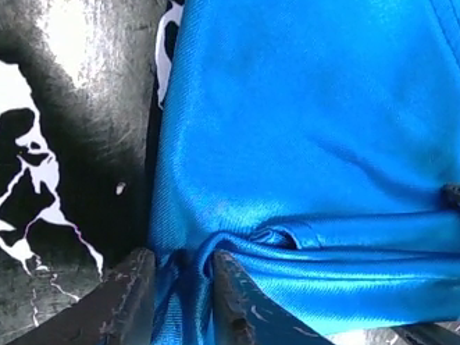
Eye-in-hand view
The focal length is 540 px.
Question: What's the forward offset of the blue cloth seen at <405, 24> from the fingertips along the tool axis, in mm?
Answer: 56 mm

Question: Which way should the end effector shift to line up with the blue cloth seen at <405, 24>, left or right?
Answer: Right

